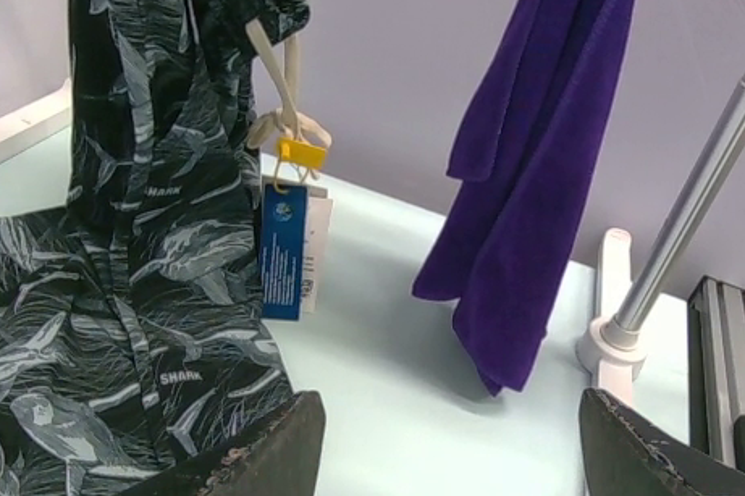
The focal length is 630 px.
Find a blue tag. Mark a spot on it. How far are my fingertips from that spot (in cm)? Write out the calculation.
Where the fingertips would meet: pixel (448, 408), depth: about 14.9 cm
Blue tag: pixel (283, 223), depth: about 52.5 cm
Forward = object depth - fingertip depth = 52.5 - 14.9 = 37.6 cm
Right of the fingertips: about -14.2 cm
Down from the fingertips: about -10.9 cm
Distance = sqrt(forward^2 + right^2 + down^2) = sqrt(37.6^2 + (-14.2)^2 + (-10.9)^2) = 41.6 cm
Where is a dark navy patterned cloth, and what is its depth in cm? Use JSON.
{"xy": [122, 353], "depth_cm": 41.8}
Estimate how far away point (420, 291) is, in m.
0.491
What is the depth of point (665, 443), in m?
0.108
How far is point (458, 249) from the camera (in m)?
0.446
